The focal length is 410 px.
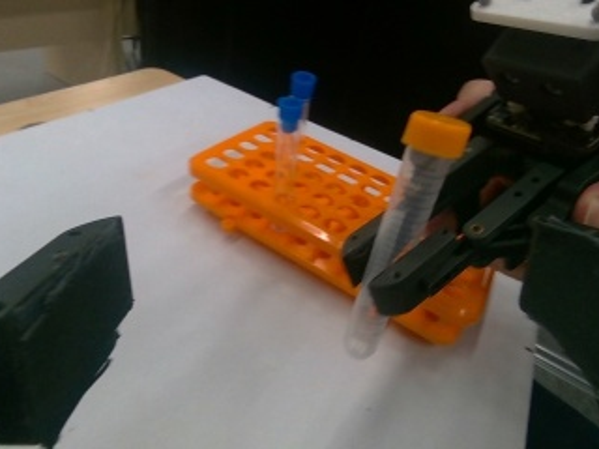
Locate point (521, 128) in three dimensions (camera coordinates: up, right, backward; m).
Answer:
(0.042, 0.097, -0.181)

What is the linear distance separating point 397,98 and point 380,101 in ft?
0.156

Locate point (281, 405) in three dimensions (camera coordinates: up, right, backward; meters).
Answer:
(-0.106, -0.011, -0.237)

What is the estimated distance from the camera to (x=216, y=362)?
0.249 metres

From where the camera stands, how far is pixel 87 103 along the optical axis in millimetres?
503

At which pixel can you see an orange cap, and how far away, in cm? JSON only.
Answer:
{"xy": [438, 133], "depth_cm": 14.1}

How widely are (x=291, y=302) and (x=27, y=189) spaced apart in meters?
0.241

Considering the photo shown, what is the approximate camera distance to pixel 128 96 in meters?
0.539

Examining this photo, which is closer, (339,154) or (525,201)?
(525,201)

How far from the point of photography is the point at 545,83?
0.508ft

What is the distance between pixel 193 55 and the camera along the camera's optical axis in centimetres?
138.1

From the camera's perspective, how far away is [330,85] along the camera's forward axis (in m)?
1.152

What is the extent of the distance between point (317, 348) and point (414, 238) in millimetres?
137

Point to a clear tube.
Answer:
(399, 232)

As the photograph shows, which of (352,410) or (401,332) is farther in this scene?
(401,332)

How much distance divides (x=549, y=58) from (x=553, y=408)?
235 millimetres

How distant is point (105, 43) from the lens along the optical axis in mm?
1637

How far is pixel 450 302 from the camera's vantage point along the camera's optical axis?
26.8 cm

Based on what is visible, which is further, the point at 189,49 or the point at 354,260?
the point at 189,49
